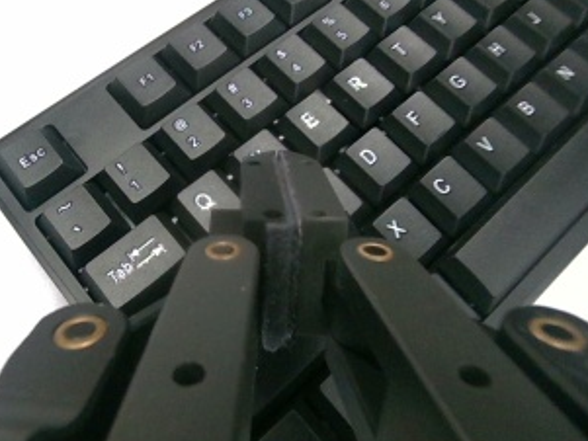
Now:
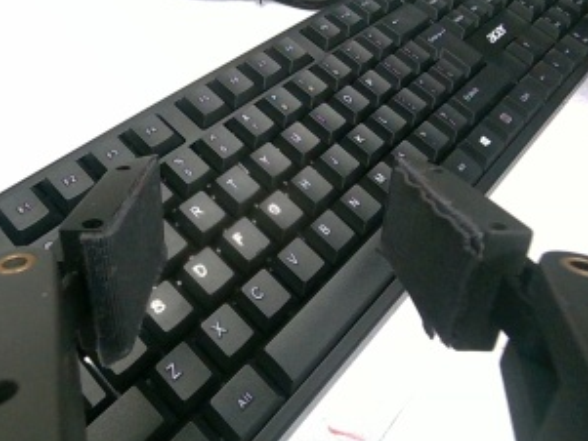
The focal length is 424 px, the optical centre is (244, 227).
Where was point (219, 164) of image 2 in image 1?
[379, 27]
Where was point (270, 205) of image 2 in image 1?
[451, 77]
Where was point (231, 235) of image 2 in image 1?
[403, 113]
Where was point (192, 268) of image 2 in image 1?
[357, 153]
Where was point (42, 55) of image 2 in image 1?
out of view
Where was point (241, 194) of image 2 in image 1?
[412, 62]
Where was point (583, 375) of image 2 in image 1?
on the gripper
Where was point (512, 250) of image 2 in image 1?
on the gripper
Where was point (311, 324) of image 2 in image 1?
[516, 228]
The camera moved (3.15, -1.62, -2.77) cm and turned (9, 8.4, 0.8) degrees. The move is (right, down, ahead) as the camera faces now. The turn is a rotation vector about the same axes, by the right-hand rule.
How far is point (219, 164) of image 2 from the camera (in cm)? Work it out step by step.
Same point in image 1: (379, 27)
Lens distortion: small
With the camera's turn undone = (379, 27) rotated by (-9, -8.4, -0.8) degrees = (305, 107)
Parallax in x = 305 − 219 = 86 px
Pixels from centre = 305 − 244 = 61 px
Depth = (focal length × move right − pixels from centre × move ahead) ÷ parallax = (424 × 3.15 − 61 × (-2.77)) ÷ 86 = (1335.6 − (-168.97)) ÷ 86 = 1504.57 ÷ 86 = 17.5 cm
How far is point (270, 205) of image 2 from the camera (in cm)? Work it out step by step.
Same point in image 1: (451, 77)
Lens distortion: small
With the camera's turn undone = (451, 77) rotated by (-9, -8.4, -0.8) degrees = (371, 153)
Parallax in x = 371 − 270 = 101 px
Pixels from centre = 371 − 244 = 127 px
Depth = (focal length × move right − pixels from centre × move ahead) ÷ parallax = (424 × 3.15 − 127 × (-2.77)) ÷ 101 = (1335.6 − (-351.79)) ÷ 101 = 1687.39 ÷ 101 = 16.7 cm
